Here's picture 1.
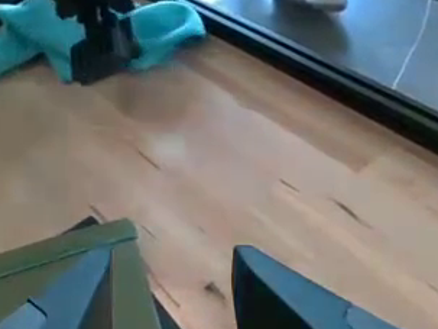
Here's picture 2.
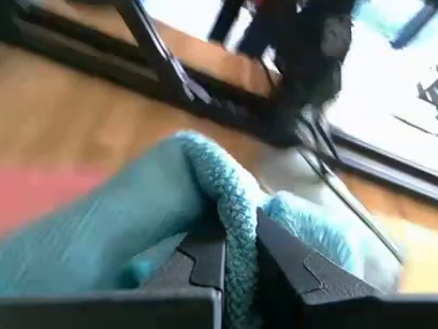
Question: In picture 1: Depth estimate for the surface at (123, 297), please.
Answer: ~28.8 cm

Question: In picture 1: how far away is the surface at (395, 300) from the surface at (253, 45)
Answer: ~28.3 cm

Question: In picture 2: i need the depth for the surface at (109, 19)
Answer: ~47.1 cm

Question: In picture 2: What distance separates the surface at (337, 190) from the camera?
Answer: ~42.8 cm

